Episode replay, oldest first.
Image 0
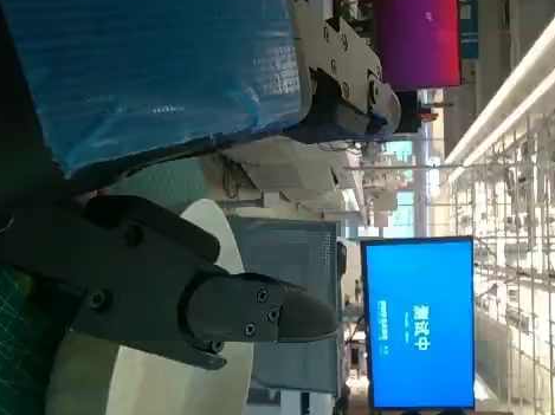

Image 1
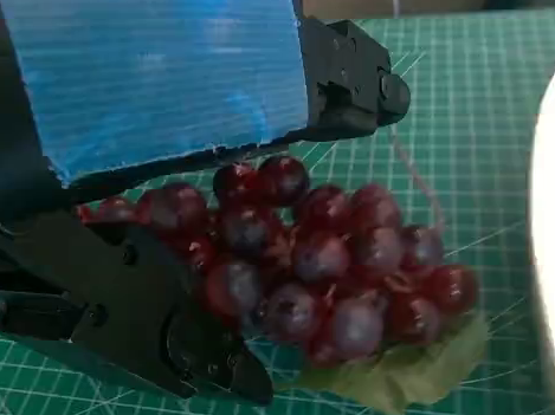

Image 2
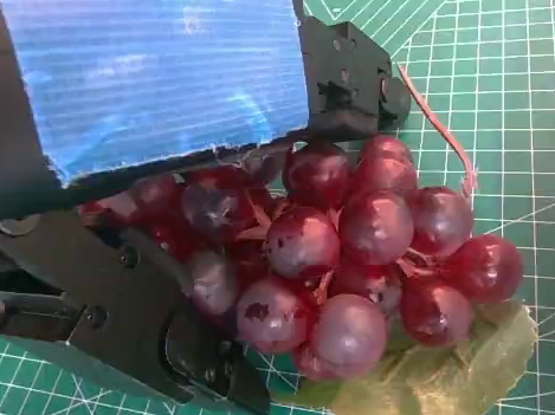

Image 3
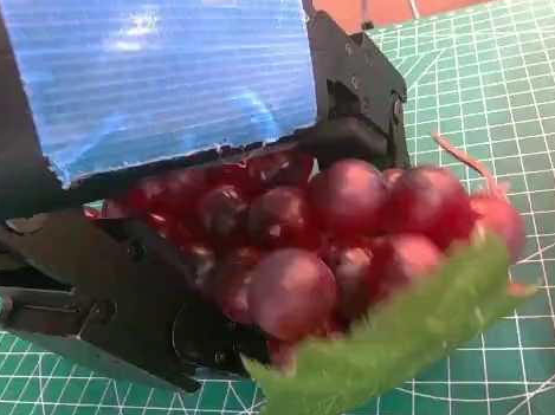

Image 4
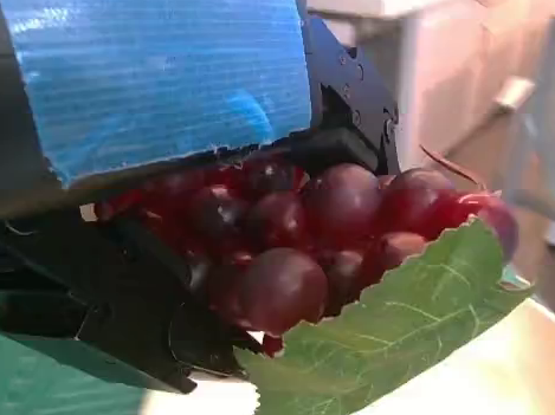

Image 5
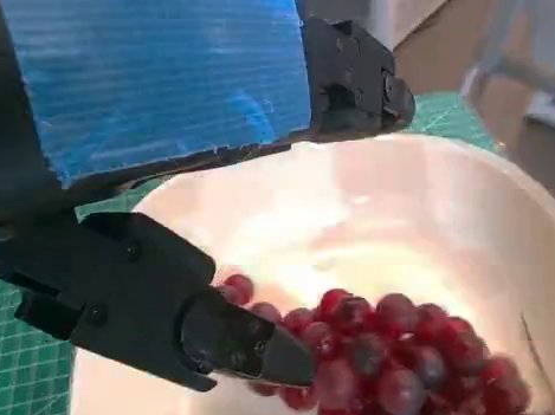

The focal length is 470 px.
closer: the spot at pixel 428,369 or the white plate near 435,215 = spot at pixel 428,369
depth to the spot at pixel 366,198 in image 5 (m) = 0.29
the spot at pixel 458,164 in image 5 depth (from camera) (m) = 0.26
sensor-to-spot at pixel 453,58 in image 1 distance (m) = 0.27
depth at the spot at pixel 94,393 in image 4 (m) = 0.30
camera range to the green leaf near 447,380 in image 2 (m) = 0.11
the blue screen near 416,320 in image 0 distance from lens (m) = 1.46
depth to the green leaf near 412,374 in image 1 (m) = 0.14
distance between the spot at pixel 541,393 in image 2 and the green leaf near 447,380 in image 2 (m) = 0.03
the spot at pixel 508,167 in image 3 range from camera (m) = 0.17
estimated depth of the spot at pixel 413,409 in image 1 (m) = 0.15
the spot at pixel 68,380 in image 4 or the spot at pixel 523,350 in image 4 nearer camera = spot at pixel 523,350 in image 4
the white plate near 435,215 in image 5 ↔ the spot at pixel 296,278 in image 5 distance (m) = 0.09
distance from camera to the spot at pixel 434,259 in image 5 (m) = 0.28
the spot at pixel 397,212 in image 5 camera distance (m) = 0.29
